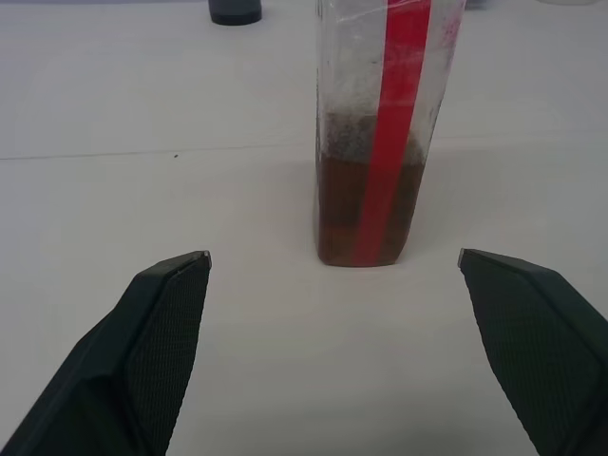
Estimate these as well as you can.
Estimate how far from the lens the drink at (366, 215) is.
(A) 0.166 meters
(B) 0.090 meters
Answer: (A)
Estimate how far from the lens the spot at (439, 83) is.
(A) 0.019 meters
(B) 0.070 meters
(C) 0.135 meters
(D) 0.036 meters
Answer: (C)
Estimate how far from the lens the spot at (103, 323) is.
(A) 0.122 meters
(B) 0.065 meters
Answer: (B)
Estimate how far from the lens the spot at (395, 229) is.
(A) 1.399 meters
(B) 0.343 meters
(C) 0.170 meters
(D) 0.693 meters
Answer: (C)
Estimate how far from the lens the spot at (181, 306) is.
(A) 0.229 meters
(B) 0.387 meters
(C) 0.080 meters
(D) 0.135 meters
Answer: (C)
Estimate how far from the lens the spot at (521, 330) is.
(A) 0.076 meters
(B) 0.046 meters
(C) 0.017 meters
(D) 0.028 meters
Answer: (A)
